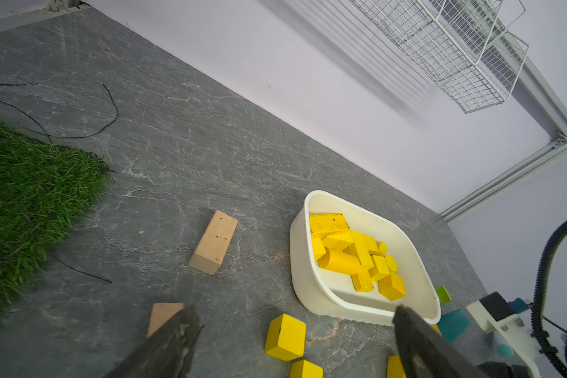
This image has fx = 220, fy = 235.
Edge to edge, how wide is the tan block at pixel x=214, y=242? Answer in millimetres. 30 mm.
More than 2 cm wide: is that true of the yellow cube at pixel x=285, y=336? Yes.
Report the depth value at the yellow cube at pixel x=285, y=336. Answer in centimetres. 22.3 cm.
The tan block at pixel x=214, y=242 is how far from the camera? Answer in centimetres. 24.1 cm.
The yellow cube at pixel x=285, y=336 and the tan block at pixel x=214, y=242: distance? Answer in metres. 0.116 m.
